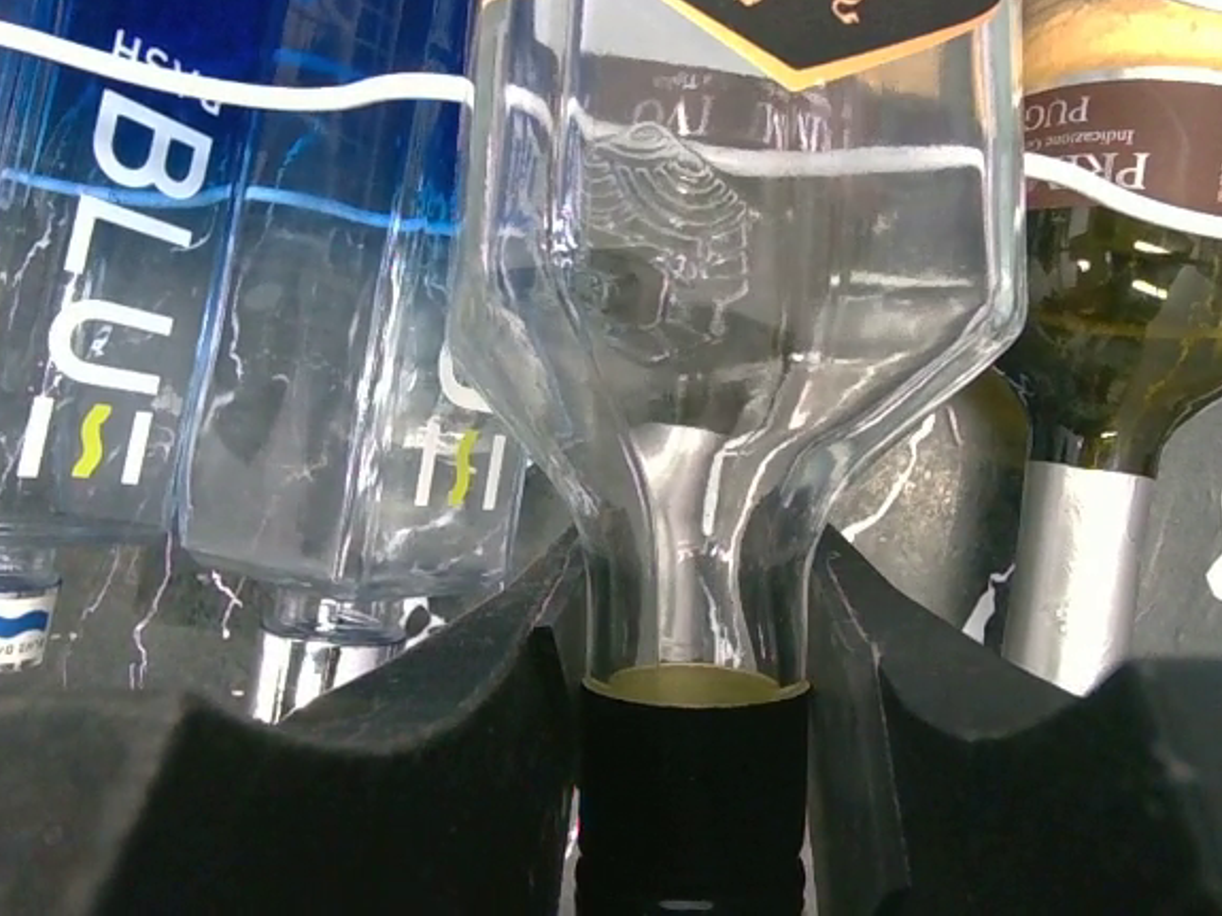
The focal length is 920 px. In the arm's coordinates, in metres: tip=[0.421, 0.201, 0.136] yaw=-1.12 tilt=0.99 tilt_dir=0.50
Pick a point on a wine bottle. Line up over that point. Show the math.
Wine bottle: at (1159, 300)
Where the gripper would land: (701, 533)
Offset right in the picture ≈ 0.096 m
Offset up in the picture ≈ 0.048 m
Picture right, in the arm's axes = (cos(yaw), sin(yaw)) = (cos(-1.12), sin(-1.12)) = (0.436, -0.900)
Picture up, in the arm's axes = (-sin(yaw), cos(yaw)) = (0.900, 0.436)
Move = offset right · picture right + offset up · picture up = 0.096 · (0.436, -0.900) + 0.048 · (0.900, 0.436) = (0.085, -0.065) m
Goal = tip + move = (0.421, 0.201) + (0.085, -0.065) = (0.506, 0.136) m
Distance to move = √(0.085² + (-0.065)²) = 0.107 m
Lined up before the move (within 0.02 m)? 0.107 ≥ 0.02, so no
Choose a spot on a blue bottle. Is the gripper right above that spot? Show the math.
Blue bottle: at (20, 330)
Where the gripper would land: (701, 533)
Offset right in the picture ≈ -0.157 m
Offset up in the picture ≈ 0.046 m
Picture right, in the arm's axes = (cos(yaw), sin(yaw)) = (cos(-1.12), sin(-1.12)) = (0.436, -0.900)
Picture up, in the arm's axes = (-sin(yaw), cos(yaw)) = (0.900, 0.436)
Move = offset right · picture right + offset up · picture up = -0.157 · (0.436, -0.900) + 0.046 · (0.900, 0.436) = (-0.027, 0.161) m
Goal = tip + move = (0.421, 0.201) + (-0.027, 0.161) = (0.394, 0.362) m
Distance to move = √((-0.027)² + 0.161²) = 0.163 m
Lined up (within 0.02 m)? 0.163 ≥ 0.02, so no
